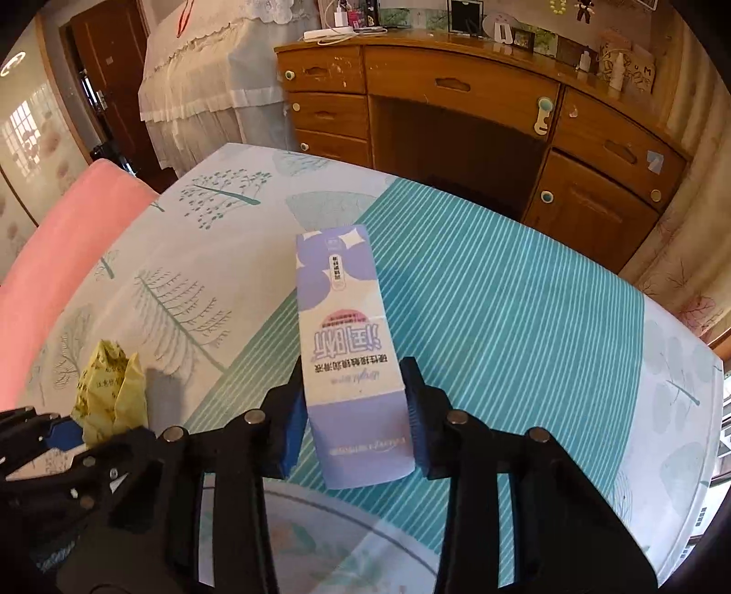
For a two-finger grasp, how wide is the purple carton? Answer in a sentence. Side to side, the width of the purple carton is about 3.4 cm.
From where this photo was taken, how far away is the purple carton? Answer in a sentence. As far as I can tell, the purple carton is 10.1 cm from the camera.
